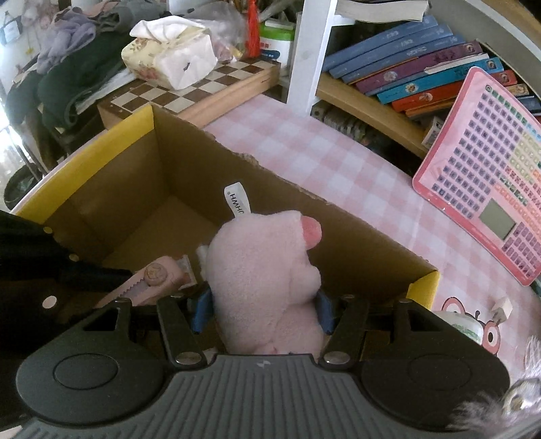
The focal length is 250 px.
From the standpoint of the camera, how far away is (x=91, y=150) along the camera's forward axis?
0.146m

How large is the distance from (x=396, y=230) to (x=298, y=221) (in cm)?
21.1

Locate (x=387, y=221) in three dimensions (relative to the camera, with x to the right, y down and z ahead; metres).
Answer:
(0.154, -0.003, 0.282)

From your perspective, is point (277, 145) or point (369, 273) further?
point (277, 145)

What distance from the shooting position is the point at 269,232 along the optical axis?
120mm

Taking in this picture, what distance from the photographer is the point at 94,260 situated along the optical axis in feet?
0.671

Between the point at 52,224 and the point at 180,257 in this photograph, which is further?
the point at 180,257

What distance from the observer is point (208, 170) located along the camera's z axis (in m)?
0.185

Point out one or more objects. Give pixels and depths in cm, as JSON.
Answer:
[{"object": "pink plush toy", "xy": [267, 270], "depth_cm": 11.3}]

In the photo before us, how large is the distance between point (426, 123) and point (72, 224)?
1.594 feet

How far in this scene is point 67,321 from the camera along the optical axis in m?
0.177

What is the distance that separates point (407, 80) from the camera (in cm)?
30.3

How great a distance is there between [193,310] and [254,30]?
0.438 meters

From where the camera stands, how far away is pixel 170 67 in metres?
0.266

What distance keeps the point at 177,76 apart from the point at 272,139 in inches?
6.32

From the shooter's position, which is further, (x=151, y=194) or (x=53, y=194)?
(x=151, y=194)

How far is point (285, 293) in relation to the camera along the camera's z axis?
11.2cm

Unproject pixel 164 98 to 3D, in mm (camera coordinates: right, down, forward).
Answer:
(-131, -170, 294)
